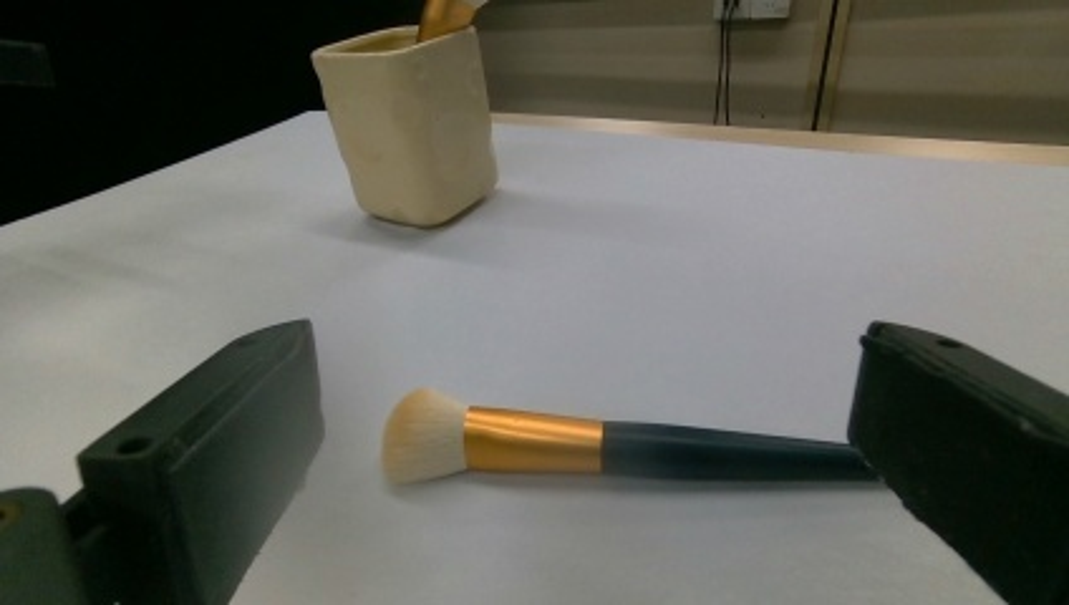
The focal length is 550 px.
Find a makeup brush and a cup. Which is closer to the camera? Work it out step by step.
Makeup brush: pixel (450, 437), depth ≈ 18.2 cm
Cup: pixel (407, 102), depth ≈ 30.3 cm
Comparison: 18.2 < 30.3
Closer to the camera: makeup brush
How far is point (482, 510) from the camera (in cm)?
17.7
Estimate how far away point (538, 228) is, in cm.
33.9
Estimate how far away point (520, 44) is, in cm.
160.2
